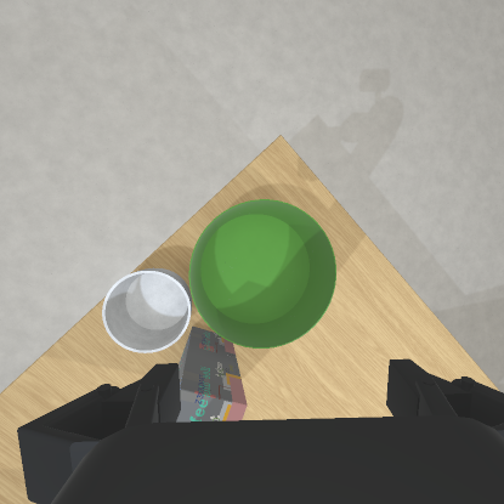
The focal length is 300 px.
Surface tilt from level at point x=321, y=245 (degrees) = 85
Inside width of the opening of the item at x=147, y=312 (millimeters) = 115
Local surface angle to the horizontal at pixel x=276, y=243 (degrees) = 0
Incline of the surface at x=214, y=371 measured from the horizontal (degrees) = 90
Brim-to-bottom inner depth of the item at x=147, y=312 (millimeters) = 89
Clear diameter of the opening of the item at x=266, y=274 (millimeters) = 230
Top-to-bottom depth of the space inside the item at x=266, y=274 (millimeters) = 95
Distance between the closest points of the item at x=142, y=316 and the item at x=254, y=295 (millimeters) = 6
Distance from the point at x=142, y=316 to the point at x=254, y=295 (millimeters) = 199
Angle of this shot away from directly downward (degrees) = 8
